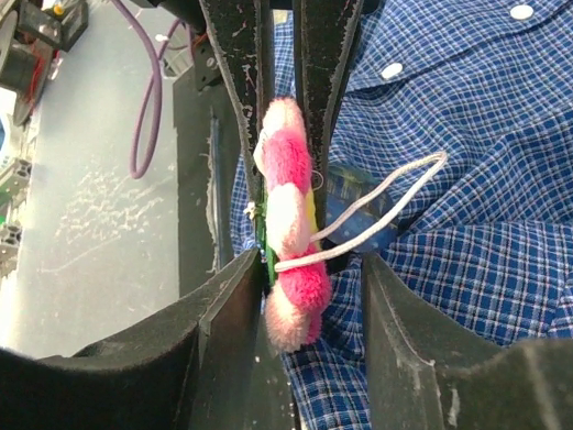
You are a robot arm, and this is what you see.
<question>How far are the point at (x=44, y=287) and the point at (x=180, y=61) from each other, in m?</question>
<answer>approximately 0.341 metres</answer>
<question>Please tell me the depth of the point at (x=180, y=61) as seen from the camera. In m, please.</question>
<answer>approximately 0.562 metres</answer>
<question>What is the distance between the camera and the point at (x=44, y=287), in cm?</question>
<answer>approximately 64.4 centimetres</answer>
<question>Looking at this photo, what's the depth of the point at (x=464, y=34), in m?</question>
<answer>approximately 0.276 metres</answer>
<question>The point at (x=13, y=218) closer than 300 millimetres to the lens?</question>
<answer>no</answer>
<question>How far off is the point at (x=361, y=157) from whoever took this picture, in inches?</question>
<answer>approximately 11.6 inches</answer>
